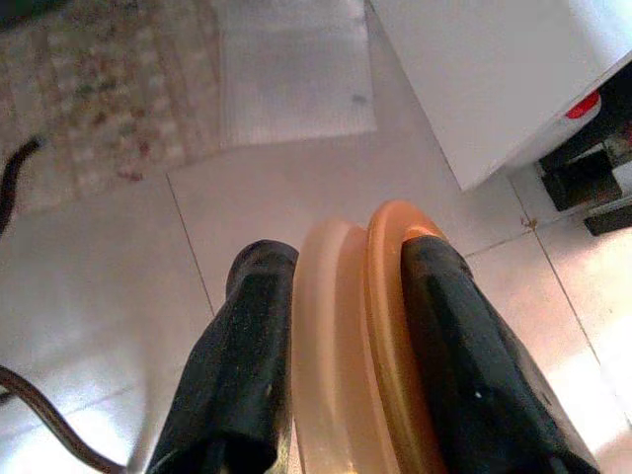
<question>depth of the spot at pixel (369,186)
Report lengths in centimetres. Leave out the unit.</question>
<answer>73.4</answer>
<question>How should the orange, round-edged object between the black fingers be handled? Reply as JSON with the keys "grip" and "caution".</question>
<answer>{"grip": "hold it between the two fingers with steady, gentle pressure", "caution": "avoid squeezing hard, as it could bend or slip"}</answer>
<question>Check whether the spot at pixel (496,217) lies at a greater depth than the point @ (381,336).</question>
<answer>Yes.</answer>
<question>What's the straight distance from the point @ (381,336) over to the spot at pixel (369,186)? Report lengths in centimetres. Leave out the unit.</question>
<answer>68.0</answer>
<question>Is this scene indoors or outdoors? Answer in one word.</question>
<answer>Indoors</answer>
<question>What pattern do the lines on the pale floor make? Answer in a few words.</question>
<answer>a grid of tiles</answer>
